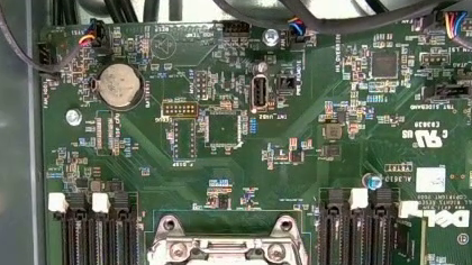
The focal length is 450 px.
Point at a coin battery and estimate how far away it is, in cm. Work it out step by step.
Location: (118, 87)
Edges: (103, 70), (134, 100)
Span in the image = sqrt((134 - 103)**2 + (100 - 70)**2) = 43 px
Physical span ~ 2.0 cm
Distance = focal length * physical span / span in the image = 450 * 2.0 / 43 = 20.9 cm
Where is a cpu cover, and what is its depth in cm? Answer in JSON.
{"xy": [226, 249], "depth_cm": 21.0}
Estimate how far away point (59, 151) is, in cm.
21.8
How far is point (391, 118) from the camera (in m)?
0.20
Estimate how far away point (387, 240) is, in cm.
20.4
